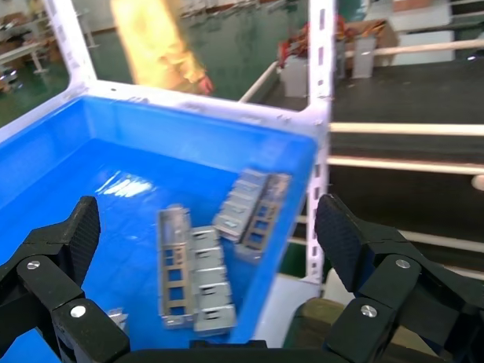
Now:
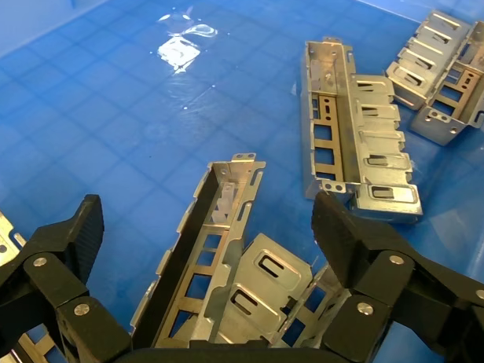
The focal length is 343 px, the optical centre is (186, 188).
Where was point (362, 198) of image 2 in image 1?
[199, 322]
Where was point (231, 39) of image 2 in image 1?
[111, 212]
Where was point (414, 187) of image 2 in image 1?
[233, 306]
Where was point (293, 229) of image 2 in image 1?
hidden
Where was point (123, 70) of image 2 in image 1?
hidden
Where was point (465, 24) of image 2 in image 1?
[264, 174]
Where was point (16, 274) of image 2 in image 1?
on the gripper
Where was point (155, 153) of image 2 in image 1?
hidden
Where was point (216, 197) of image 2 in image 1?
hidden
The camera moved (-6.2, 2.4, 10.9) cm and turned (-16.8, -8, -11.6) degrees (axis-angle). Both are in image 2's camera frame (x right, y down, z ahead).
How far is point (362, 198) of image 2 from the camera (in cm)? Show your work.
In image 1: (199, 322)
Lens distortion: small
Without the rotation = (199, 322) rotated by (16.8, 8, 11.6) degrees = (229, 221)
Disparity in x = 229 - 362 = -133 px
Pixels from centre = 229 - 186 = 43 px
Depth = (focal length * move right - pixels from centre * move ahead) / disparity = (343 * (-6.2) - 43 * 10.9) / (-133) = (-2126.6 - 468.7) / (-133) = -2595.3 / (-133) = 19.5 cm
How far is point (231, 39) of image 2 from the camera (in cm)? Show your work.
In image 1: (111, 212)
Lens distortion: small
Without the rotation = (111, 212) rotated by (16.8, 8, 11.6) degrees = (166, 100)
Disparity in x = 166 - 231 = -65 px
Pixels from centre = 166 - 186 = -20 px
Depth = (focal length * move right - pixels from centre * move ahead) / disparity = (343 * (-6.2) - (-20) * 10.9) / (-65) = (-2126.6 - (-218)) / (-65) = -1908.6 / (-65) = 29.4 cm
